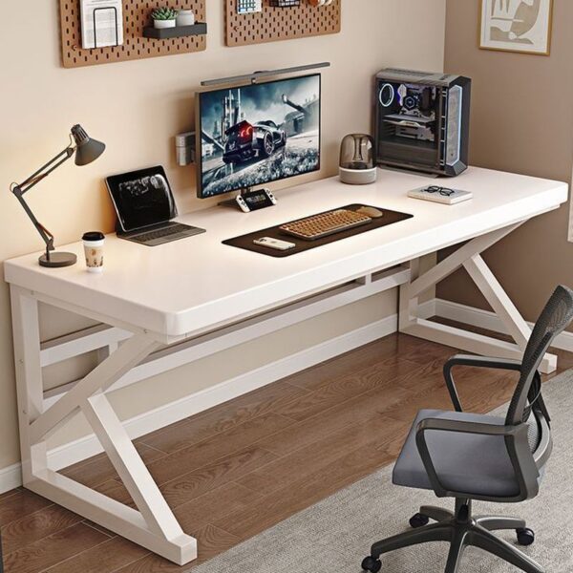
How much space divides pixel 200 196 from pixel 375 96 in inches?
43.8

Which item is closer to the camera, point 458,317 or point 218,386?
point 218,386

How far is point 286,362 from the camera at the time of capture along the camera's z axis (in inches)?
169

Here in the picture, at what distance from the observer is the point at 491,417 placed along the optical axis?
2.90 metres

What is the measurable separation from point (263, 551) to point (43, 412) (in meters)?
0.87

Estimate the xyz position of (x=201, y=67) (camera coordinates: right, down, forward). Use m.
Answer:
(-0.30, -0.76, 3.68)

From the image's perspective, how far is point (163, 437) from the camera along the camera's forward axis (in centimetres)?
380

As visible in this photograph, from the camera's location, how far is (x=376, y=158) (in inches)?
175

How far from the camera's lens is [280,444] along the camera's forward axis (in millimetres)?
3756

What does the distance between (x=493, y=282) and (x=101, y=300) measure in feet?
6.35

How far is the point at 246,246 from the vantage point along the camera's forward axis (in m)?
3.36

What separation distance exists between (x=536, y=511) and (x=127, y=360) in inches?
53.1

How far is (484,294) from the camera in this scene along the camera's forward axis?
14.3ft

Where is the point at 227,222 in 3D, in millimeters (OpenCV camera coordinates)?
(-202, -222, 3652)

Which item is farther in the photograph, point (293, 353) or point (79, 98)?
point (293, 353)

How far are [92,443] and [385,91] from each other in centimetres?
185

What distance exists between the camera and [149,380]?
3795 mm

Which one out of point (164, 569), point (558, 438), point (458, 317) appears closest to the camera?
point (164, 569)

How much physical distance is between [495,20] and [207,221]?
5.47ft

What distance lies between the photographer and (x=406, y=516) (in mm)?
3270

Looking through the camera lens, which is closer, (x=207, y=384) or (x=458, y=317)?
(x=207, y=384)

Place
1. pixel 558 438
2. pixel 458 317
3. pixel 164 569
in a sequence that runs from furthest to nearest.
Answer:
pixel 458 317
pixel 558 438
pixel 164 569

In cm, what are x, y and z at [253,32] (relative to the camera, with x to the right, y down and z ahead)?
(-12, -91, 380)
